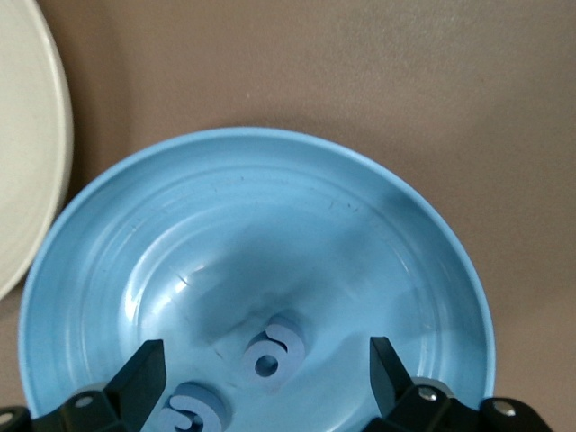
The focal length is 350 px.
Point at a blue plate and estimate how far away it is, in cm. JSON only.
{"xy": [219, 231], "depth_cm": 15.8}
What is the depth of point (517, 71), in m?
0.14
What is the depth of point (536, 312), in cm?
16.1
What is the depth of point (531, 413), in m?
0.09
